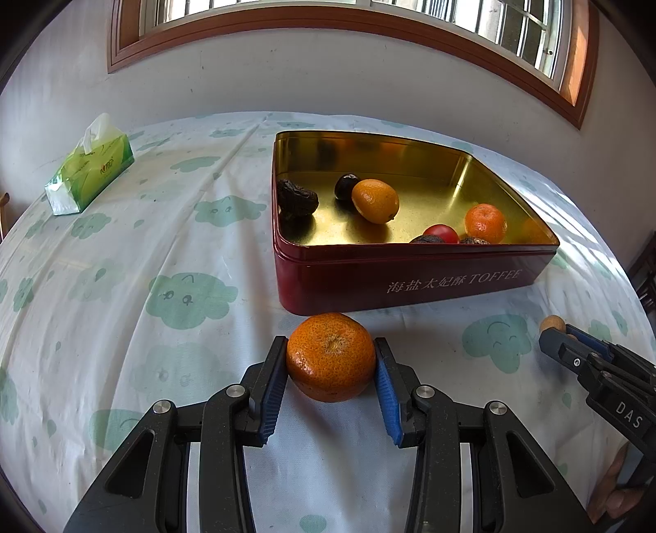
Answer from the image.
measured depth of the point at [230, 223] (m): 0.19
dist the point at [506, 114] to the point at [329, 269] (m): 0.76
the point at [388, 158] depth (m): 0.26
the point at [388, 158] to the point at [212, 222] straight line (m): 0.20
